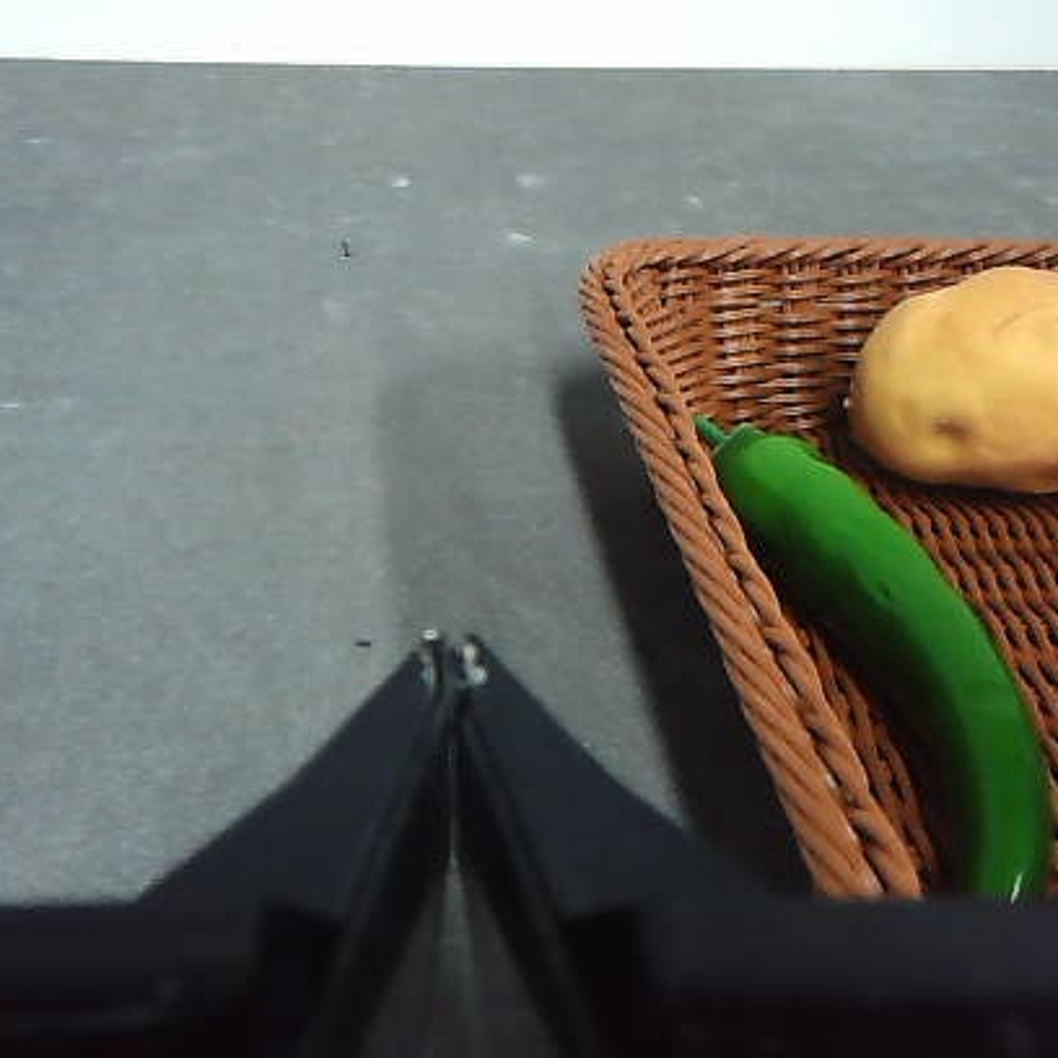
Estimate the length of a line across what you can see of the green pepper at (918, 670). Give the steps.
True size ≈ 12.5 cm
Endpoints: (783, 437), (1044, 888)
Size in pixels = √((1044 - 783)² + (888 - 437)²) = 521 px
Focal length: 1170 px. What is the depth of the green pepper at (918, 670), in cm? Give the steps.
Depth = focal length × true size / size in pixels = 1170 × 12.5 / 521 = 28.1 cm
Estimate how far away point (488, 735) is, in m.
0.104
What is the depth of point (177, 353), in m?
0.420
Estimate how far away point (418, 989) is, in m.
0.110
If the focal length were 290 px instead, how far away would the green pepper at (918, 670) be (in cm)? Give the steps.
Depth = focal length × true size / size in pixels = 290 × 12.5 / 521 = 7.0 cm
